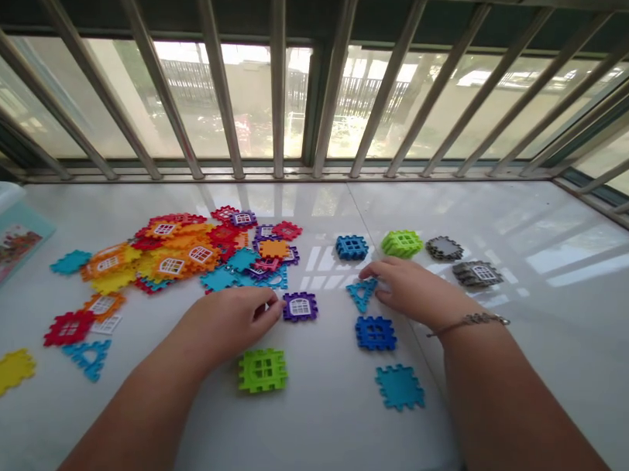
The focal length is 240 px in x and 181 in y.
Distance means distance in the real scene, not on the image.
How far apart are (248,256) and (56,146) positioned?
0.753 m

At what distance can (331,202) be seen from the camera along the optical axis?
2.438ft

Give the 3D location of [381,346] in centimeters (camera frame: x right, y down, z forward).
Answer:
(8.9, 19.8, 34.7)

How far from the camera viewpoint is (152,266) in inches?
14.62

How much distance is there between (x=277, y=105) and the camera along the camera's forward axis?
0.423 meters

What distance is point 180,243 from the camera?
15.57 inches

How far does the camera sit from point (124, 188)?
554 mm

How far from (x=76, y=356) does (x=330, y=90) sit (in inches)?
25.81

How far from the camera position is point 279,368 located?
0.307m

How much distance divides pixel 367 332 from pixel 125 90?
2189 millimetres

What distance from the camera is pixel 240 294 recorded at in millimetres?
281

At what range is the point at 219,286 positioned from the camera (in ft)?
1.259

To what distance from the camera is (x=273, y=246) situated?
43.6 centimetres

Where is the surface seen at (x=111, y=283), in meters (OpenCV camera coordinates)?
(-0.318, 0.099, 0.359)

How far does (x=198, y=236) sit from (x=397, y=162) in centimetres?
51.6

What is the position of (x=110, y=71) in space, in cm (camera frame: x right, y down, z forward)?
(-122.0, -129.1, 126.0)

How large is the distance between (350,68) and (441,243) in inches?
264.77
